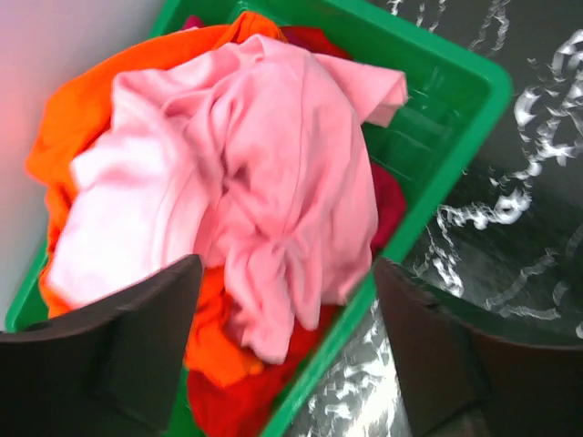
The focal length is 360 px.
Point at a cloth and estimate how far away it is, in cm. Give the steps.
Location: (261, 200)
Edges: (86, 151), (375, 228)
Size in pixels = sqrt((375 - 86)^2 + (228 - 151)^2) = 299 px
True size ≈ 17.8 cm
Distance = focal length * true size / size in pixels = 360 * 17.8 / 299 = 21.4 cm
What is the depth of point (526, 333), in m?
0.075
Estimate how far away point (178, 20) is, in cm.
27.5
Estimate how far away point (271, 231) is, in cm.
20.3
